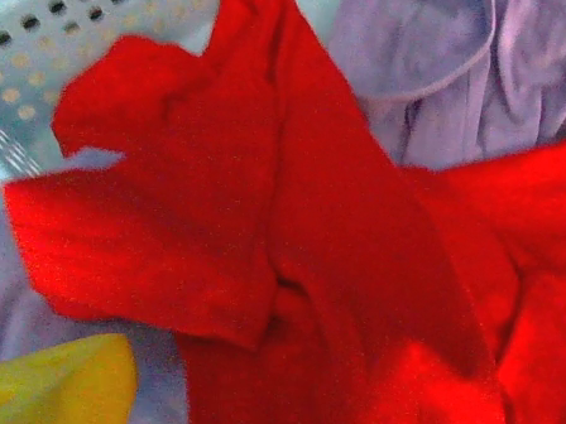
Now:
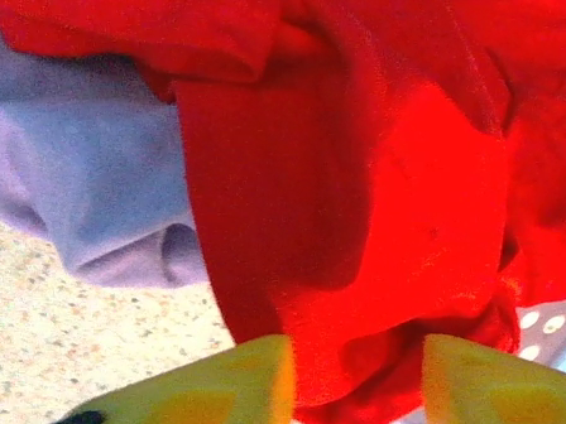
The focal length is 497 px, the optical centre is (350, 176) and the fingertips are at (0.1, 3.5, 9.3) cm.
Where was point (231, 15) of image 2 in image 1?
[224, 296]
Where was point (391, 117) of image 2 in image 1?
[371, 395]
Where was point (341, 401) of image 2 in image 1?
out of view
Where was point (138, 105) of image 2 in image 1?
[160, 364]
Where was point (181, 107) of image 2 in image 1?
[190, 382]
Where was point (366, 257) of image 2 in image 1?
out of view
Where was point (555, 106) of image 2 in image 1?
[565, 286]
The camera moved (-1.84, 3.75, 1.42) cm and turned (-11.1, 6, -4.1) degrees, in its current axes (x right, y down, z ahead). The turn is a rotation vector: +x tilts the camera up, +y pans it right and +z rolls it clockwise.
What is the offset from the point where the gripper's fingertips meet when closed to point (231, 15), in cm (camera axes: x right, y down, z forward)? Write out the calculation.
Same point in image 1: (224, 296)
Lens distortion: small
Corrected for the turn = (224, 296) rotated by (11.1, -6, 4.1) degrees = (166, 189)
Disparity in y = 189 - 15 = 174 px
Pixels from centre = 189 - 176 = 13 px
Depth = (focal length · move down - pixels from centre · move ahead) / disparity = (497 · 3.75 - 13 · 1.42) / 174 = (1863.75 - 18.46) / 174 = 1845.29 / 174 = 10.6 cm
Right of the camera = (x - centre x) · depth / focal length = (231 - 350) · 10.6 / 497 = -2.5 cm
Down from the camera = (y - centre y) · depth / focal length = (15 - 176) · 10.6 / 497 = -3.4 cm
From the fingertips = (right, down, depth) - fingertips = (-2.5, -3.4, 10.6) - (0.1, 3.5, 9.3) = (-2.6, -6.9, 1.3) cm
Would closing now pinch that exact spot? no
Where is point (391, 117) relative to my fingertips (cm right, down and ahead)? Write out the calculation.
Same point in image 1: (371, 395)
Lens distortion: small
Corrected for the turn = (371, 395) rotated by (11.1, -6, 4.1) degrees = (308, 287)
Disparity in y = 287 - 117 = 170 px
Pixels from centre = 287 - 176 = 111 px
Depth = (focal length · move down - pixels from centre · move ahead) / disparity = (497 · 3.75 - 111 · 1.42) / 170 = (1863.75 - 157.62) / 170 = 1706.13 / 170 = 10.0 cm
Right of the camera = (x - centre x) · depth / focal length = (391 - 350) · 10.0 / 497 = 0.8 cm
Down from the camera = (y - centre y) · depth / focal length = (117 - 176) · 10.0 / 497 = -1.2 cm
From the fingertips = (right, down, depth) - fingertips = (0.8, -1.2, 10.0) - (0.1, 3.5, 9.3) = (0.7, -4.7, 0.7) cm
Would closing now pinch that exact spot? no
